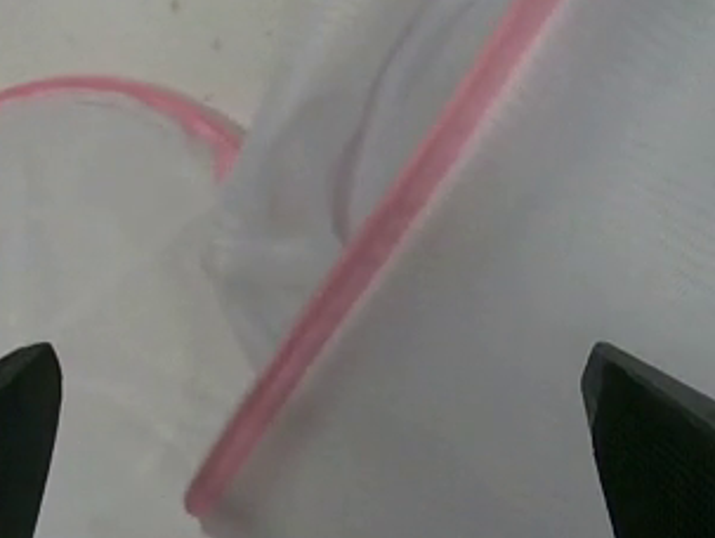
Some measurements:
> Need depth of the point at (x=145, y=175) from the camera. [cm] Digits only.
26.7
> Report the depth value at the point at (x=69, y=378). [cm] Digits only.
27.3
> i need the depth for the point at (x=100, y=338)
[cm] Digits only.
27.1
